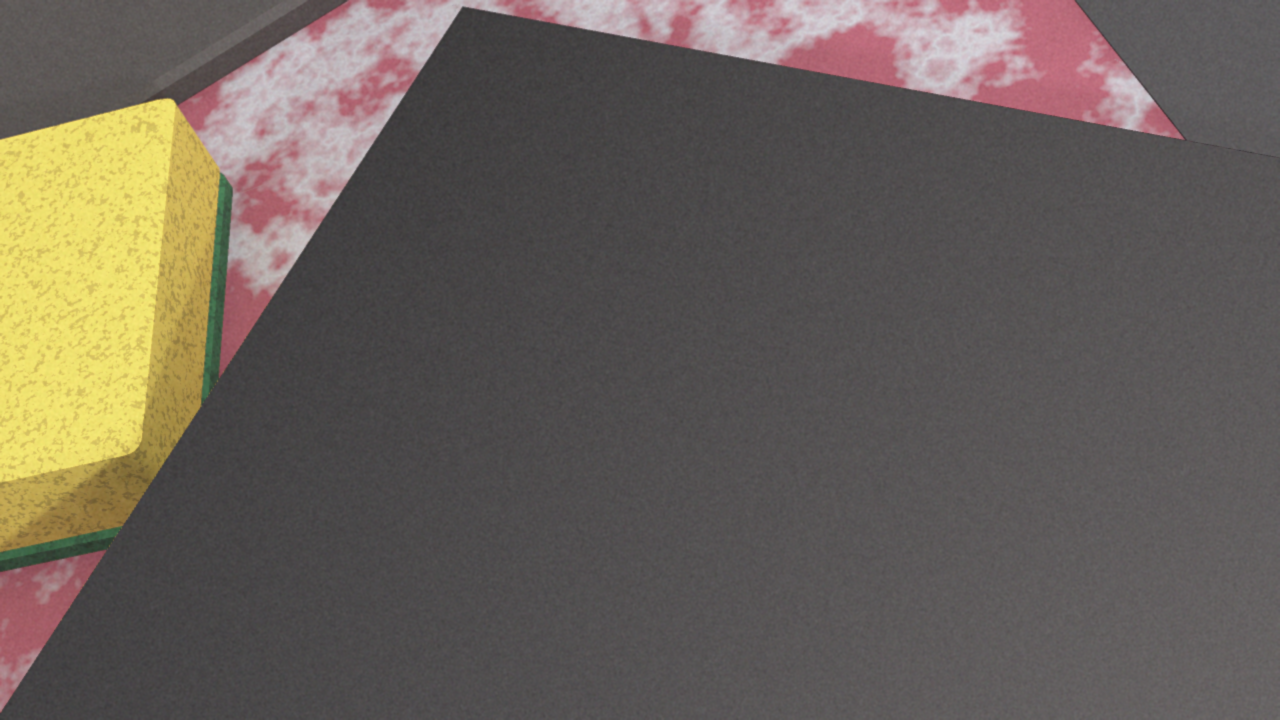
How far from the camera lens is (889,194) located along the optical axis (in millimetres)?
369

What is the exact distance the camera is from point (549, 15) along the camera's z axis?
48.7 centimetres

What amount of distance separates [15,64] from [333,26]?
79 mm

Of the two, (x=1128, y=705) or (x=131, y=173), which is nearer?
(x=1128, y=705)

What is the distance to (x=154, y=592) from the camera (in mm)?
365

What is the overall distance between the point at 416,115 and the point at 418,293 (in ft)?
0.14

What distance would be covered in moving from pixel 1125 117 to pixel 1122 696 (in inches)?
6.12

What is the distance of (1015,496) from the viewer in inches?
12.93

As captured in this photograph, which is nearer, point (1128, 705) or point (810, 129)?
point (1128, 705)

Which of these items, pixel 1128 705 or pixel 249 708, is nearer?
pixel 1128 705

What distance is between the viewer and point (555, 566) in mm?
345

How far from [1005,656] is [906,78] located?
0.17 metres

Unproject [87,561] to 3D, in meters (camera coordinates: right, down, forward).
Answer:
(-0.112, 0.041, 0.434)

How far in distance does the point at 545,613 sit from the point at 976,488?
7.1 centimetres

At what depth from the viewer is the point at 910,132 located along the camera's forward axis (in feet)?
1.23

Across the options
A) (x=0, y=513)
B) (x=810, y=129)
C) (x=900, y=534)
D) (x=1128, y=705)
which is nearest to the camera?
(x=1128, y=705)

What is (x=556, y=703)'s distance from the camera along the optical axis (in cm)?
33.0

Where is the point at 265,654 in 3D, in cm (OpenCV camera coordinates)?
(-6.2, 4.8, 35.1)

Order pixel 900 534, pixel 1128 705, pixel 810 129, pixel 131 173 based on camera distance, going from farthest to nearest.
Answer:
pixel 131 173 > pixel 810 129 > pixel 900 534 > pixel 1128 705

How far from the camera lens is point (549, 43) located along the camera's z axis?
414mm

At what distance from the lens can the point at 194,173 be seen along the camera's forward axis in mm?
462

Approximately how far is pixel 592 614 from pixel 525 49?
128 millimetres

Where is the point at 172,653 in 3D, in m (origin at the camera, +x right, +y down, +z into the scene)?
(-0.078, 0.049, 0.357)
